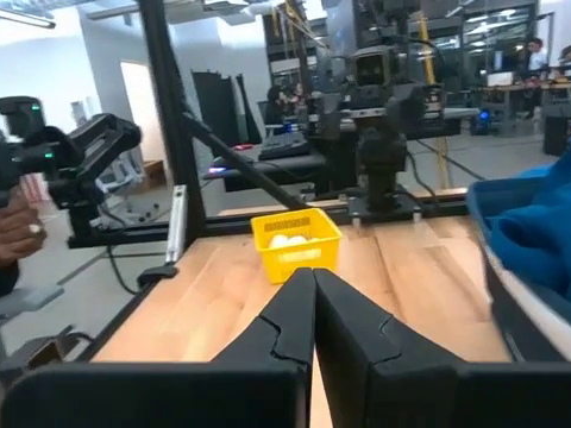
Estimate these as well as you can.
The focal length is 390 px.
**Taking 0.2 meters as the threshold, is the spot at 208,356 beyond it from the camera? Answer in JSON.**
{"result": true}

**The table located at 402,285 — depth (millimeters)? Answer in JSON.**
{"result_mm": 482}

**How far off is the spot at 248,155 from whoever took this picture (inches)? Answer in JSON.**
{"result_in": 51.4}

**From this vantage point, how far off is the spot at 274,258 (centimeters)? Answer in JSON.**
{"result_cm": 51.6}

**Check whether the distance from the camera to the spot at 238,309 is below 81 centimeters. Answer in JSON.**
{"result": true}

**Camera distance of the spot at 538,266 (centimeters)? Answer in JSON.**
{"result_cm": 19.9}

